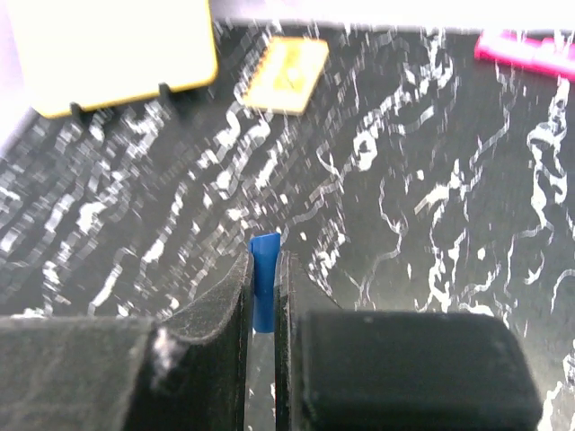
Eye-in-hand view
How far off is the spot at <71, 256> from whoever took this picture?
42.4 cm
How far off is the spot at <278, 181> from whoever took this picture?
38.0 cm
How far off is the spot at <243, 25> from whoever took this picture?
51.7 cm
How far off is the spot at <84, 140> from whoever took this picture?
51.4 cm
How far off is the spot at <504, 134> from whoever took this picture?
32.8 cm
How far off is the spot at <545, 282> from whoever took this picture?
26.8 cm
